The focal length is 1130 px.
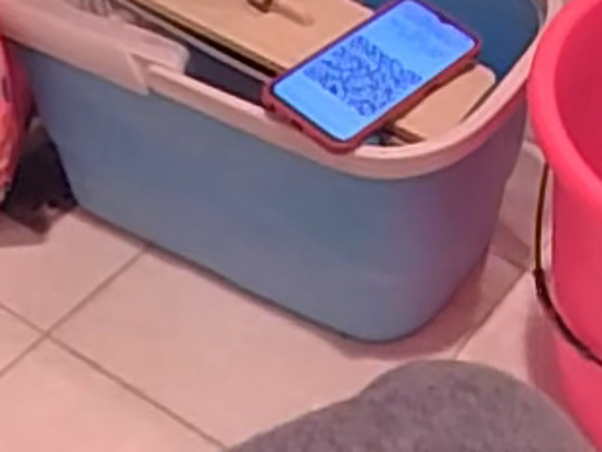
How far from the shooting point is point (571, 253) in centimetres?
83.8

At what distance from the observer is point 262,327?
1033 mm

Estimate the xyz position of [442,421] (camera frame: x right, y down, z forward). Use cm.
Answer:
(4.3, 5.9, 33.9)

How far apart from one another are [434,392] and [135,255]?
2.550 ft

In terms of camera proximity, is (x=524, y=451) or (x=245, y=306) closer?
(x=524, y=451)

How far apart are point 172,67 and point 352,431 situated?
22.54 inches

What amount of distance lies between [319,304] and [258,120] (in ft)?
0.754

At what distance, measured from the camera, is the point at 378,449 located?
33.7cm

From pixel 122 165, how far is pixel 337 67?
0.273 metres

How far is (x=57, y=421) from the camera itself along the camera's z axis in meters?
0.979

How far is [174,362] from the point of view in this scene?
102.1cm

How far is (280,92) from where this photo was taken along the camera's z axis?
0.802m

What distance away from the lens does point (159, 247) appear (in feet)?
3.600

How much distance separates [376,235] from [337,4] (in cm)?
18.6

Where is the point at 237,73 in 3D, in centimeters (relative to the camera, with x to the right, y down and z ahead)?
(-4.7, -11.4, 85.5)

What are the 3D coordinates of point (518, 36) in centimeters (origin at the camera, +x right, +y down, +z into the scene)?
(19.4, -16.9, 98.8)

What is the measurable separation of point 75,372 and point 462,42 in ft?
1.470

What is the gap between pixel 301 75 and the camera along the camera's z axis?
0.821 m

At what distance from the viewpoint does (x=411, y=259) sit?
918 mm
